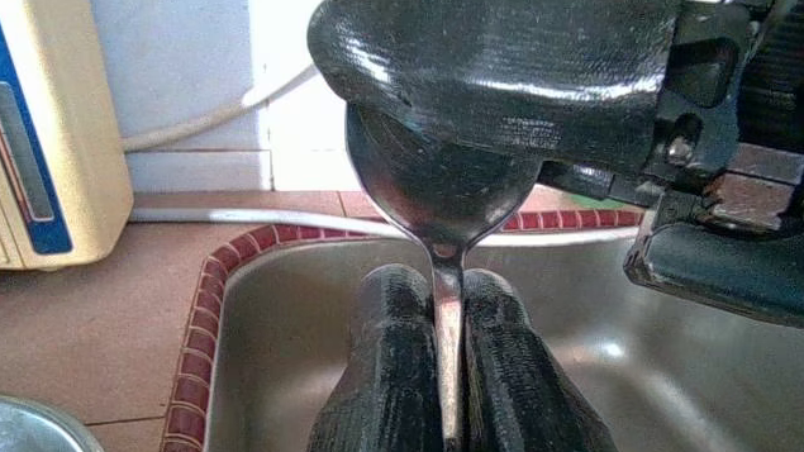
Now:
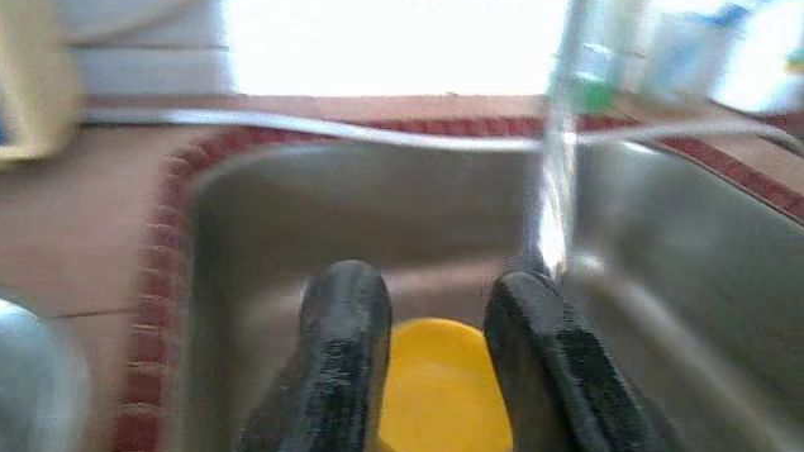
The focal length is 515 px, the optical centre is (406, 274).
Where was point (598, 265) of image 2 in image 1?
[620, 354]
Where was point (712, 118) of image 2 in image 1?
hidden
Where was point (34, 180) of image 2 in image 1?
[85, 279]
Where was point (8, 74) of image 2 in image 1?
[73, 193]
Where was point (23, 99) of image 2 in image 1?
[83, 213]
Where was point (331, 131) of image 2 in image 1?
[357, 228]
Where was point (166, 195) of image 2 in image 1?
[202, 294]
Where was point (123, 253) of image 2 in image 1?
[159, 355]
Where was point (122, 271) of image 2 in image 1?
[157, 373]
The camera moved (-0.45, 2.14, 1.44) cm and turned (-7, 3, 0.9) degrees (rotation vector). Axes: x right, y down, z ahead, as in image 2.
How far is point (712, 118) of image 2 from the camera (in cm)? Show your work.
Same point in image 1: hidden, so can't triangulate
Estimated depth ≈ 48.3 cm
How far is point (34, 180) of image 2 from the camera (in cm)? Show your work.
Same point in image 1: (85, 279)
Lens distortion: small
With the camera's turn undone = (85, 279) rotated by (7, -3, -0.9) degrees = (44, 220)
Shift in y = 220 - 180 = 40 px
Pixels from centre = 220 - 274 = -54 px
Depth = (focal length × move down - pixels from centre × move ahead) / shift = (515 × 2.14 - (-54) × 1.44) / 40 = (1102.1 - (-77.76)) / 40 = 1179.86 / 40 = 29.5 cm
